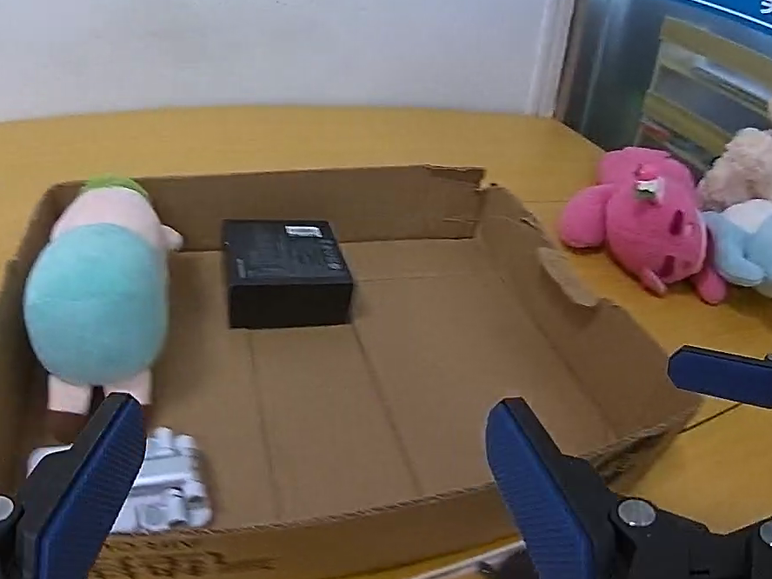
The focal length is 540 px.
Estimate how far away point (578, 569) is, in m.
0.07
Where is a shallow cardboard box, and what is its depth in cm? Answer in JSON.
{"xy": [597, 339], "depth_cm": 36.0}
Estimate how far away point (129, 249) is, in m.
0.32
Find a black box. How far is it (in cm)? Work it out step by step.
Position in the image: (286, 271)
Edges: (226, 275), (350, 271)
Apparent size = sqrt((350 - 226)^2 + (275 - 271)^2) = 124 px
Physical size: about 9.3 cm
Depth = focal length * physical size / apparent size = 540 * 9.3 / 124 = 40.5 cm
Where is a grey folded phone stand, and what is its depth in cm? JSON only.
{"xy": [173, 487], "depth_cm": 26.2}
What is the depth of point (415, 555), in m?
0.25
